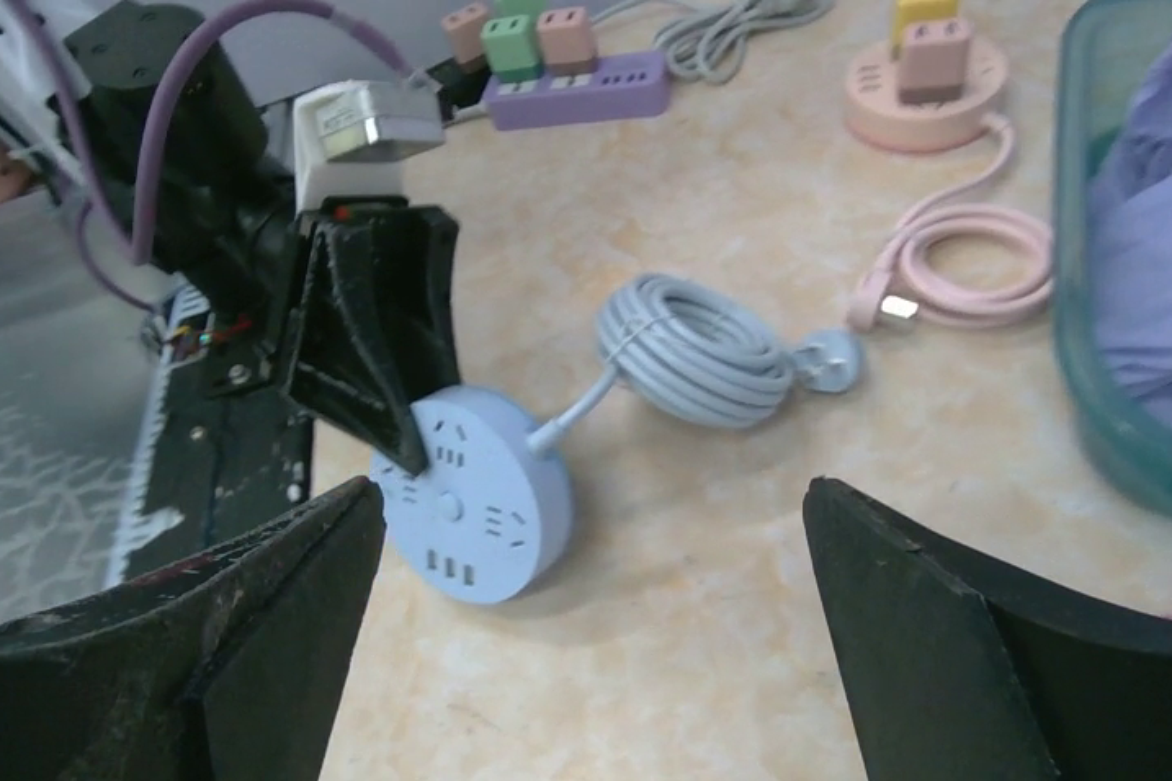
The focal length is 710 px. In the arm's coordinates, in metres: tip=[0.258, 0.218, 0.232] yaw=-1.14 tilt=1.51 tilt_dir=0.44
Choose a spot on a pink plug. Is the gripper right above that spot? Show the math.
Pink plug: pixel (932, 64)
Spot straight below the gripper: (701, 723)
Offset right in the image: about 0.187 m
Offset up in the image: about 0.373 m
Image right, in the arm's axes = (cos(yaw), sin(yaw)) = (cos(-1.14), sin(-1.14)) = (0.418, -0.909)
Image up, in the arm's axes = (-sin(yaw), cos(yaw)) = (0.909, 0.418)
Move = offset right * image right + offset up * image up = 0.187 * (0.418, -0.909) + 0.373 * (0.909, 0.418) = (0.417, -0.014) m
Target = tip + move = (0.258, 0.218) + (0.417, -0.014) = (0.675, 0.204) m
Distance to move = sqrt(0.417^2 + (-0.014)^2) = 0.417 m
Lined up (within 0.02 m)? 0.417 >= 0.02, so no
